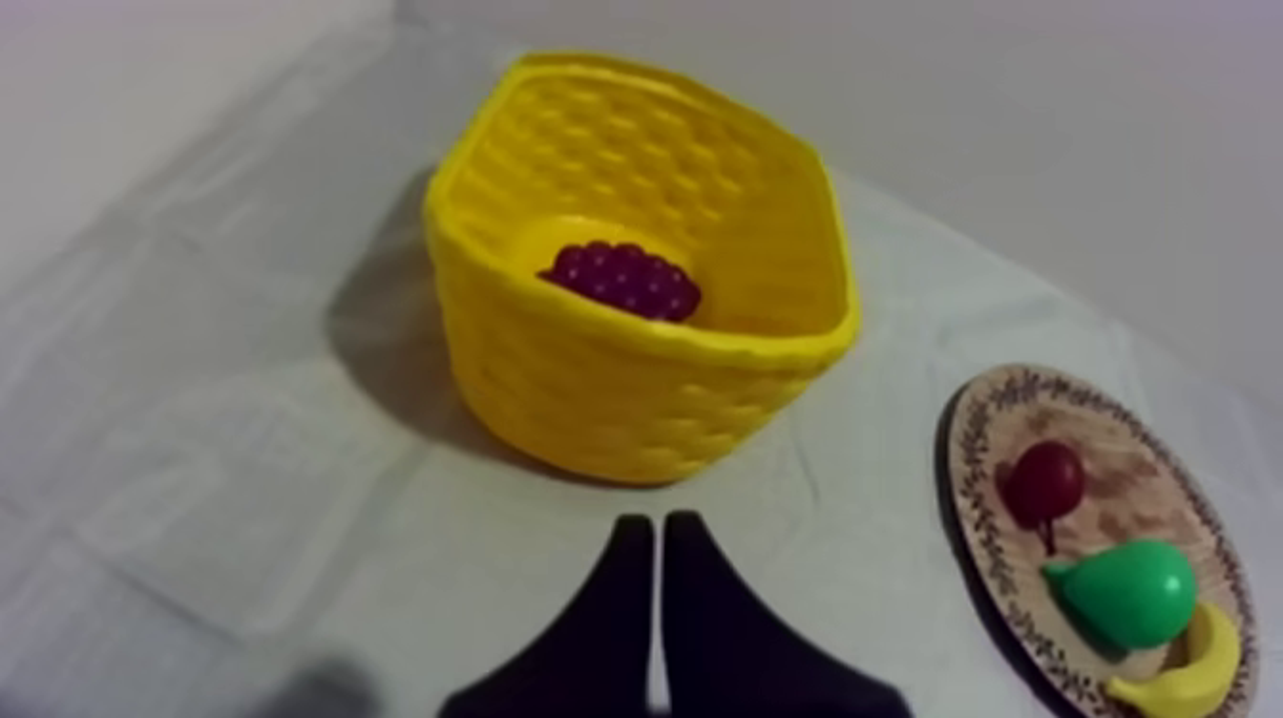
which is nearer, the green pear at <1127, 592> or the yellow basket at <630, 390> -> The yellow basket
Grasp planning: width of the yellow basket at <630, 390> in inches? -> 7.2 inches
Identify the one closer to the camera: the small red fruit at <1043, 484> or the round wooden board at <1127, 461>. -> The small red fruit
